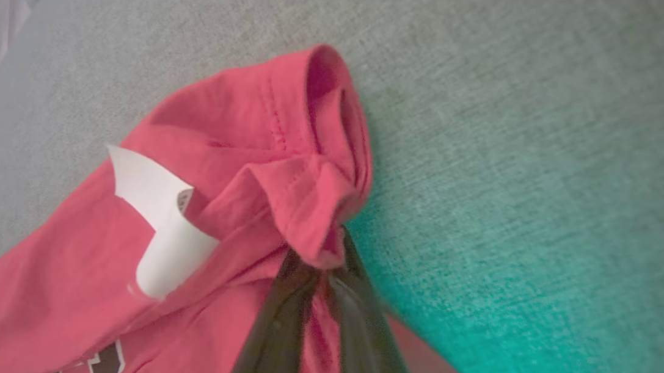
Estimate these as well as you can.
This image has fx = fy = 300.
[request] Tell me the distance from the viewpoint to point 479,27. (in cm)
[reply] It's roughly 8.7 centimeters from the lens.
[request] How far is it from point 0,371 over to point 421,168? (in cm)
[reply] Around 25.4 centimeters, point to point.
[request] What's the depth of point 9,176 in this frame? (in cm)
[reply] Roughly 19.7 centimeters.
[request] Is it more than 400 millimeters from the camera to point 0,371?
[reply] no
